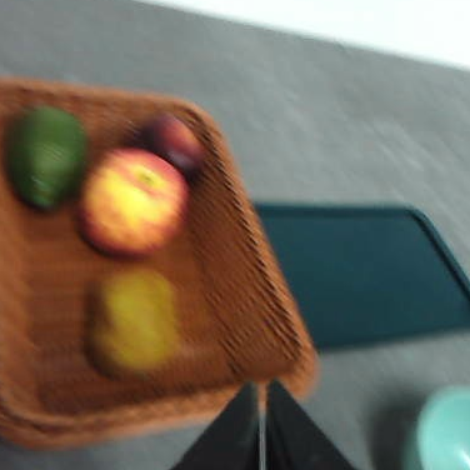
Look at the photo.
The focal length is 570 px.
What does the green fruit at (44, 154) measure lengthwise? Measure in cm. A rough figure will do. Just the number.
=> 7
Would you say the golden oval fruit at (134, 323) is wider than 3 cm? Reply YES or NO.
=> YES
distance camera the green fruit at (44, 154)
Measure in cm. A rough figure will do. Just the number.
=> 39
